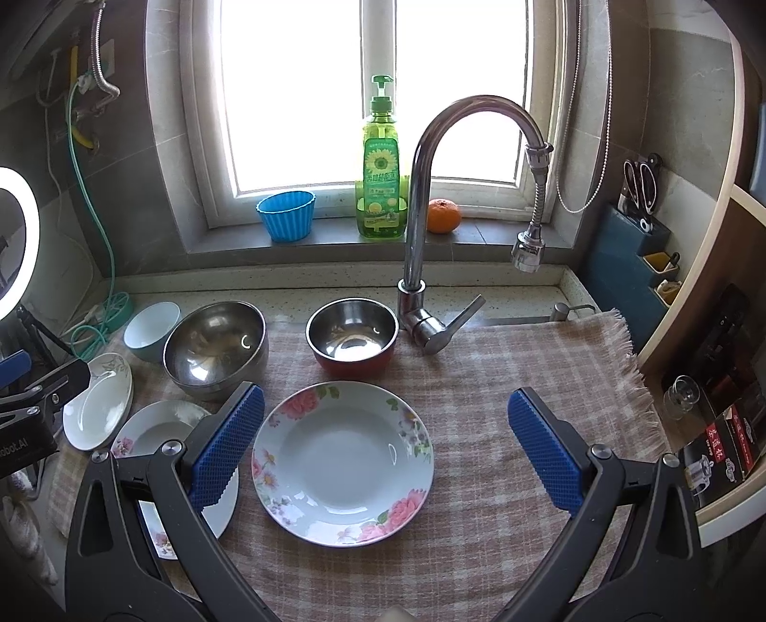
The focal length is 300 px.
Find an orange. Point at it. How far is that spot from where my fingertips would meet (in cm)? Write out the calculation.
Where the fingertips would meet: pixel (386, 383), depth ~ 12.9 cm
Orange: pixel (444, 217), depth ~ 50.4 cm
Forward = object depth - fingertip depth = 50.4 - 12.9 = 37.5 cm
Right of the fingertips ~ 10.5 cm
Down from the fingertips ~ -18.8 cm
Straight-line distance = sqrt(forward**2 + right**2 + down**2) = sqrt(37.5**2 + 10.5**2 + (-18.8)**2) = 43.2 cm
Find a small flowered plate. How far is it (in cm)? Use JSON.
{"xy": [342, 463], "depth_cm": 27.4}
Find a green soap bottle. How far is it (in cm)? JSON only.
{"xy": [381, 168], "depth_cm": 43.2}
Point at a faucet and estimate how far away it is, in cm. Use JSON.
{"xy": [422, 230], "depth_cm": 32.6}
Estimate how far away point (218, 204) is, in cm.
56.0
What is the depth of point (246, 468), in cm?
25.9
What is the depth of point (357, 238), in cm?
52.2
